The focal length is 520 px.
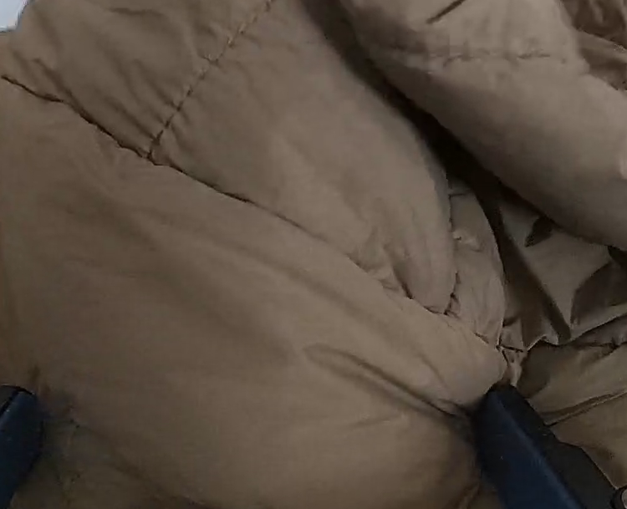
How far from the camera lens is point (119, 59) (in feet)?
0.303

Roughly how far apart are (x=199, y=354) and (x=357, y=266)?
32 mm

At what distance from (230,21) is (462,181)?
0.063 metres

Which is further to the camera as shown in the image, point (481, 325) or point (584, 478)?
point (481, 325)

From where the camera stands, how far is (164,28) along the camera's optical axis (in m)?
0.092

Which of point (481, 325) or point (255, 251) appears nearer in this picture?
point (255, 251)

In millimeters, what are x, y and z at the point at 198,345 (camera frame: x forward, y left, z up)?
(86, 20, -16)

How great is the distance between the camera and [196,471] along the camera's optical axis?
0.085 metres

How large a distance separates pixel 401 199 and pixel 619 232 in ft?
0.159

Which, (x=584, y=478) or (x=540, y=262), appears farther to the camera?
(x=540, y=262)

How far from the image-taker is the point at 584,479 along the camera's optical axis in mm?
73

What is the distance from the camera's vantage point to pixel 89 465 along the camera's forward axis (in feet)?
0.307

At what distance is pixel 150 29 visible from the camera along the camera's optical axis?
0.301ft

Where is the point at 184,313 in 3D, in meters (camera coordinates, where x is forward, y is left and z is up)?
(0.087, 0.022, -0.010)

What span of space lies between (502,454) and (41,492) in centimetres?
9.7

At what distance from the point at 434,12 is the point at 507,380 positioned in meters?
0.080

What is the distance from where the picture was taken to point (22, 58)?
0.321 feet

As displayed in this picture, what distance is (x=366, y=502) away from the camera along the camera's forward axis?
9.0cm

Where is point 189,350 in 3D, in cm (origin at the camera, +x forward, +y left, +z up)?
(8.6, 2.1, -1.7)

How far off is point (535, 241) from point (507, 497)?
0.187 feet

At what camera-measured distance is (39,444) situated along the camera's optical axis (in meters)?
0.095
